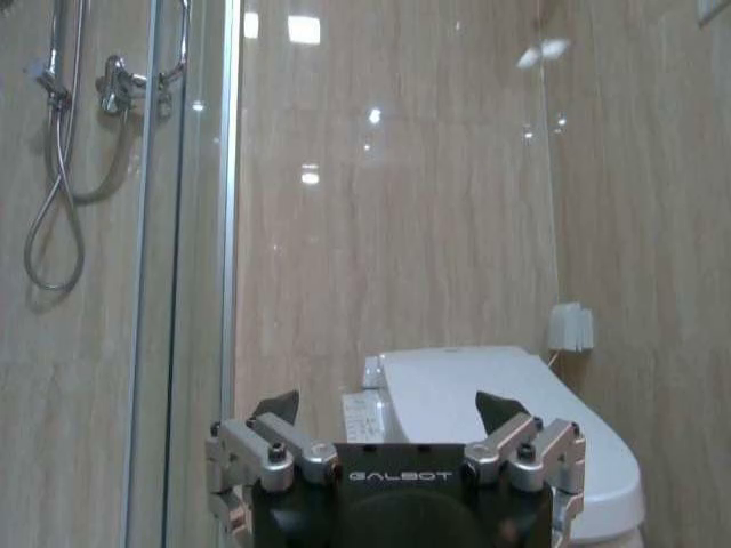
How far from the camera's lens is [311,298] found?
1.157 meters

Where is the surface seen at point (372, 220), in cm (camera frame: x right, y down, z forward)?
(0.8, -14.1, 122.0)

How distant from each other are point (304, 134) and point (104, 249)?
0.648 meters

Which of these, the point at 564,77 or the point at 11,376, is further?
the point at 564,77

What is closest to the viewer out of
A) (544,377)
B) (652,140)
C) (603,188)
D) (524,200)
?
(544,377)

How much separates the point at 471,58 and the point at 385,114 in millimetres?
373

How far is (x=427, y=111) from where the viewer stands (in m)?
1.302

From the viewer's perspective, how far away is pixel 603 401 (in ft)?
3.541

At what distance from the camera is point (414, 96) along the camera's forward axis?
1.301m

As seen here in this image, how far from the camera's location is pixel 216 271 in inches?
43.67

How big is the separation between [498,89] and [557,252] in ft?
1.614

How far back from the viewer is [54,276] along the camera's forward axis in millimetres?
1042

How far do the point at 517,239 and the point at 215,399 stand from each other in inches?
41.41

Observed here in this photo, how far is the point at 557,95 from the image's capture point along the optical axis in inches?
51.16

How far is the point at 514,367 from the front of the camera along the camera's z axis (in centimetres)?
84.4

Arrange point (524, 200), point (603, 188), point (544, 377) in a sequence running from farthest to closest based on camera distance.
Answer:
point (524, 200) > point (603, 188) > point (544, 377)

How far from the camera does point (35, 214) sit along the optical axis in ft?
3.466

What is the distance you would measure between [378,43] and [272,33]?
36.3 cm

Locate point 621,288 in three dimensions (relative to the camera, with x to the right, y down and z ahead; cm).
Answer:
(69.4, 2.2, 102.1)

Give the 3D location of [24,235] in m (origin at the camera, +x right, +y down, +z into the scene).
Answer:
(-0.981, -0.088, 1.045)

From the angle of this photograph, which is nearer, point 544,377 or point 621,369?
point 544,377

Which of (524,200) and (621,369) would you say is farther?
(524,200)

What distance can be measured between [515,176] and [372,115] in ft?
1.744
